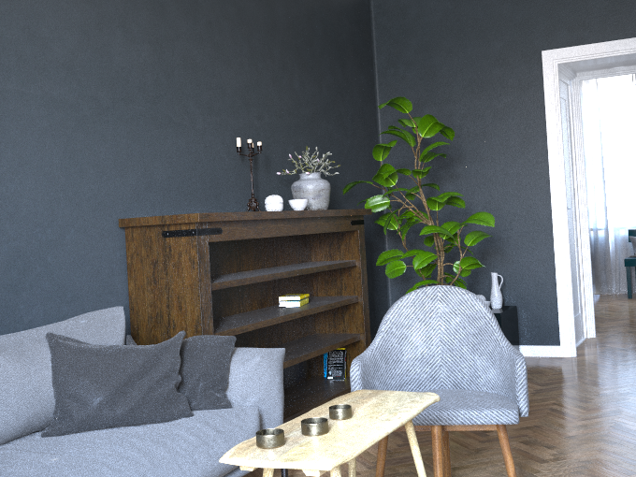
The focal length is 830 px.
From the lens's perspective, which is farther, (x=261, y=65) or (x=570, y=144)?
(x=570, y=144)

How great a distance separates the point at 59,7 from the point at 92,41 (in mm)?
227

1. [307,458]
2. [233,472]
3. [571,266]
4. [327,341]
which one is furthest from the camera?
[571,266]

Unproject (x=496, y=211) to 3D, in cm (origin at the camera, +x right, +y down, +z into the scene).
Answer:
(137, -20, 633)

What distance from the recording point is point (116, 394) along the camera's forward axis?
290cm

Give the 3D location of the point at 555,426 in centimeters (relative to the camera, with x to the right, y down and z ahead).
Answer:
(119, 95, 417)

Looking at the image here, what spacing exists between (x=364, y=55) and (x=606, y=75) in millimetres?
2052

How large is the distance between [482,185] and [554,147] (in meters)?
0.62

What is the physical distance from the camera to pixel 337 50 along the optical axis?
20.1 ft

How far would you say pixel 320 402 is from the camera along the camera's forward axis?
4699mm

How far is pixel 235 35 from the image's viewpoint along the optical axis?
4866 millimetres

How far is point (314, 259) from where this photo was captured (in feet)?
18.0

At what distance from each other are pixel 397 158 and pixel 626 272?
489cm

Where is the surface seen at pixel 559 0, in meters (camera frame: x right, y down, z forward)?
(1.79, -1.76, 6.05)

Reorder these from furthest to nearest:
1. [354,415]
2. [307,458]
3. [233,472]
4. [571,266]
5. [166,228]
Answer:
[571,266] → [166,228] → [233,472] → [354,415] → [307,458]

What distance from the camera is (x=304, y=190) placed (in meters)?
4.97

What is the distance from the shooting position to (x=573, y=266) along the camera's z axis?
263 inches

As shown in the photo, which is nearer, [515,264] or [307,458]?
[307,458]

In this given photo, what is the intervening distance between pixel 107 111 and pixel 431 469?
2.18 metres

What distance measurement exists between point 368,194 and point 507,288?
4.25ft

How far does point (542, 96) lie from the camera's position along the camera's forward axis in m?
6.13

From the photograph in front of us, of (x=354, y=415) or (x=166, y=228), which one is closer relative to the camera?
(x=354, y=415)

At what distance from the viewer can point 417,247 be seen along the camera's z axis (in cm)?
664
